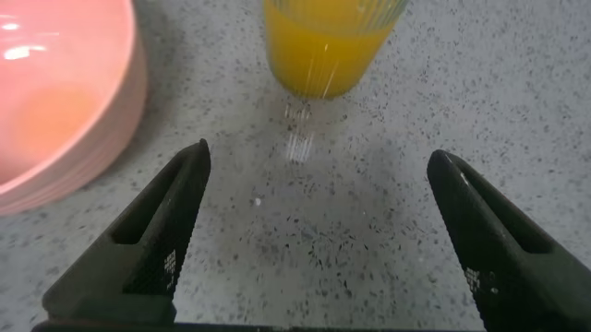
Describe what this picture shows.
Two black gripper fingers reach over a speckled grey surface, with part of a pink bowl on the left and part of a yellow cup at the top.
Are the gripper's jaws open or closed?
The gripper's jaws are open.
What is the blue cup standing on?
The cup is yellow rather than blue, and it stands on a speckled grey surface.
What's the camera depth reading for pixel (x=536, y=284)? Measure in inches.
about 2.7 inches
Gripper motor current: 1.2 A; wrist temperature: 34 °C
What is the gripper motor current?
The gripper motor current is 1.2 A.
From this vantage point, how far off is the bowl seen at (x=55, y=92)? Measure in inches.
about 7.3 inches
